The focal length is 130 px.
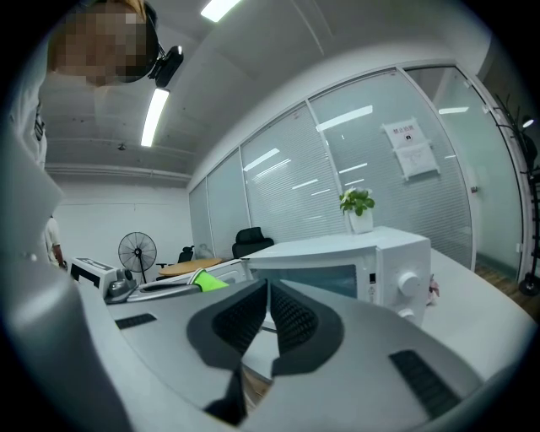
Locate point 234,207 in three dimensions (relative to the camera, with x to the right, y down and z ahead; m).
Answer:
(-0.550, -0.118, 1.771)

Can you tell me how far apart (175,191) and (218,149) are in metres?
1.742

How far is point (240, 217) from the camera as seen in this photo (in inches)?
67.03

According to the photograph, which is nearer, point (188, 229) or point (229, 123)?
point (229, 123)

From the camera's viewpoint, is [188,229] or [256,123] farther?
[188,229]

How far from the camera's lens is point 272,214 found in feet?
4.528

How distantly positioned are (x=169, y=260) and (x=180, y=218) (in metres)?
1.022

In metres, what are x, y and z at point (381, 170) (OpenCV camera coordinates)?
(0.853, -0.355, 0.778)

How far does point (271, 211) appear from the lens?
1392 mm

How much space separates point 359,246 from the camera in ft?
0.722

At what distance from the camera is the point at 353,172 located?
2.988 ft

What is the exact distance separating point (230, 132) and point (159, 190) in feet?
7.474

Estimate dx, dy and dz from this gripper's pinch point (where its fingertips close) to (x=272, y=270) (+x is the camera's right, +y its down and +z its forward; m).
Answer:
(0.008, 0.107, 0.250)

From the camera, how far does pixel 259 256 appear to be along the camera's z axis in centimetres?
34.0

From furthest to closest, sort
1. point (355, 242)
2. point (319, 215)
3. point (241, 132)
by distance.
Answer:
point (241, 132), point (319, 215), point (355, 242)

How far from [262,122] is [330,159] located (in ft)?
3.432

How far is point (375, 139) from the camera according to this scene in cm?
77.8

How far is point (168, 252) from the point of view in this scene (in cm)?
236.6

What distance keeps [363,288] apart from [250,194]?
151.1 centimetres

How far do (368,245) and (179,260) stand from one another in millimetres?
3235

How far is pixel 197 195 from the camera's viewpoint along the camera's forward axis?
8.364 ft

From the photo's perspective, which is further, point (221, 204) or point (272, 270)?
point (221, 204)

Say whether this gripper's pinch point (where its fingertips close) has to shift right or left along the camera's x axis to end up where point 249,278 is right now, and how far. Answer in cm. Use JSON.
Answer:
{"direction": "left", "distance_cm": 6.2}

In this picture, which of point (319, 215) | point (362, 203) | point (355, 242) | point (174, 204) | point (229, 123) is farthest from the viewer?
point (174, 204)

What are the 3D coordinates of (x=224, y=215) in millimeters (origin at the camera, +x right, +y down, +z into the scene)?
(-768, -10, 1933)

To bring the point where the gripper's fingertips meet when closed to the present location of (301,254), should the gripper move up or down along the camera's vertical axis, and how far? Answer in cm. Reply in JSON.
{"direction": "down", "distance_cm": 3.3}

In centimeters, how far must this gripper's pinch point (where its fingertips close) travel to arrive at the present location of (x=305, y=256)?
18.4
